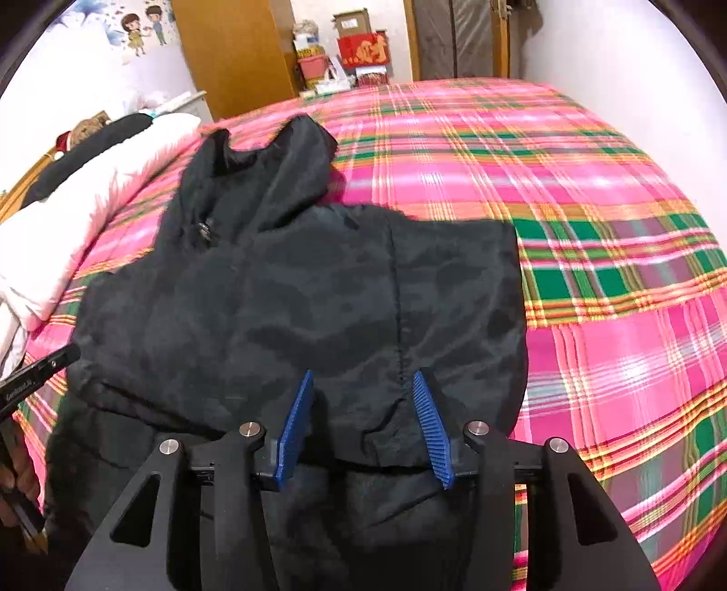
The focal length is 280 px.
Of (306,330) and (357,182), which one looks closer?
(306,330)

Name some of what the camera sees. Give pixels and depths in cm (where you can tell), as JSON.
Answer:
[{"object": "plaid sheet", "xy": [614, 227]}, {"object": "jacket", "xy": [296, 296], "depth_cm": 17.1}]

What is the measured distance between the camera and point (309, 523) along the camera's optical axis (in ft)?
0.369

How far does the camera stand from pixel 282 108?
30.78 inches

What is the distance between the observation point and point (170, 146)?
67.4cm

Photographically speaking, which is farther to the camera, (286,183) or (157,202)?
(157,202)

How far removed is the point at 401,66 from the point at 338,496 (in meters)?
2.723

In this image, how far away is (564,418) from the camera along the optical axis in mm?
147

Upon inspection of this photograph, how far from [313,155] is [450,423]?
0.275 metres

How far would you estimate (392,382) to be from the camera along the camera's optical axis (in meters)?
0.140

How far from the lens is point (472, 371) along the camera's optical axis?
136 mm

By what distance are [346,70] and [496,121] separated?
203.6cm

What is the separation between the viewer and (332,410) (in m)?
0.134

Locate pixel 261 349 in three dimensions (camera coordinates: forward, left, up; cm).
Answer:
(15.3, 5.7, -2.6)

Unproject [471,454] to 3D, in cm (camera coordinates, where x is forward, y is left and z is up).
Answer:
(6.5, -3.0, -4.1)

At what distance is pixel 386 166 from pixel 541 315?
29.7cm

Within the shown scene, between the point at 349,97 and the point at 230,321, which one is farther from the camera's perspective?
the point at 349,97

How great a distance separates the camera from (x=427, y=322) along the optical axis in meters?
0.154
